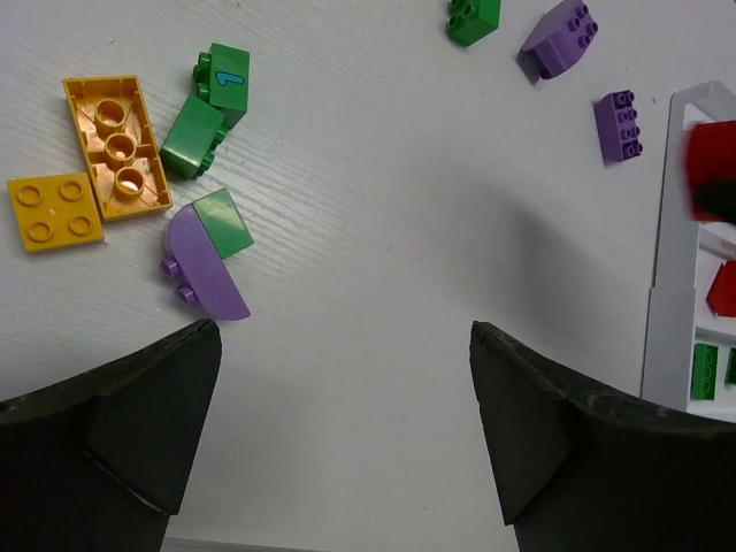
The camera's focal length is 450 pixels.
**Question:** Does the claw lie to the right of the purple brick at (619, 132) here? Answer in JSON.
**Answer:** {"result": false}

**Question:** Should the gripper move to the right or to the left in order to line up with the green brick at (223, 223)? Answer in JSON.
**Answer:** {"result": "left"}

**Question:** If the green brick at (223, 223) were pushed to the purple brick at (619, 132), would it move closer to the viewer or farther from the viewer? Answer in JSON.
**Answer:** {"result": "farther"}

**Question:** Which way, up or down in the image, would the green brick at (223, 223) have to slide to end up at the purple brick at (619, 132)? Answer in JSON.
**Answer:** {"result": "up"}

